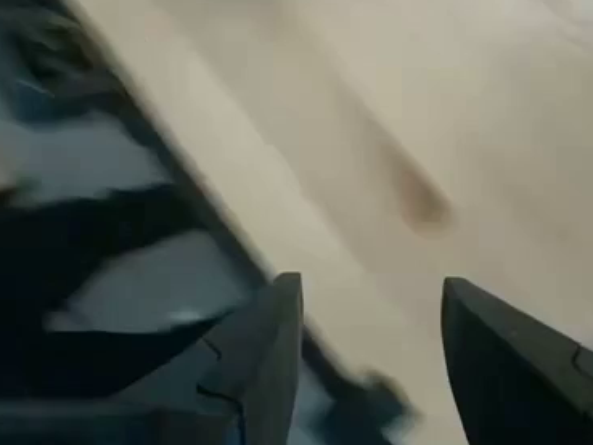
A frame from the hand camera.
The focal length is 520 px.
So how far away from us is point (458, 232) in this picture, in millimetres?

189mm

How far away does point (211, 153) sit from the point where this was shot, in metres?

0.25m

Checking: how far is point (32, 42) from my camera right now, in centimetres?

24cm

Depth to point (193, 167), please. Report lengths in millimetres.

256mm

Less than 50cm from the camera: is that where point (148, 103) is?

yes

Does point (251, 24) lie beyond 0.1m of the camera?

yes

